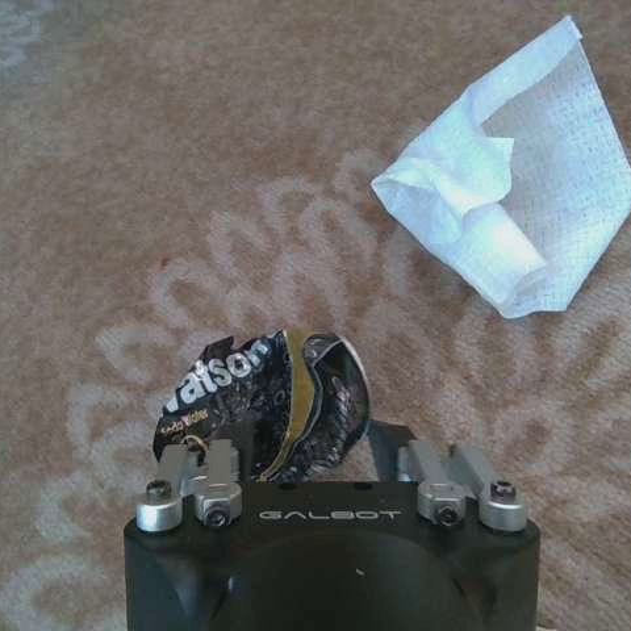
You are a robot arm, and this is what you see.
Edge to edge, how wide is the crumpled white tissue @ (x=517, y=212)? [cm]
roughly 10.3 cm
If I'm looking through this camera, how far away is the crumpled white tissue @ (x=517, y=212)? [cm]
Estimated at 25.5 cm.
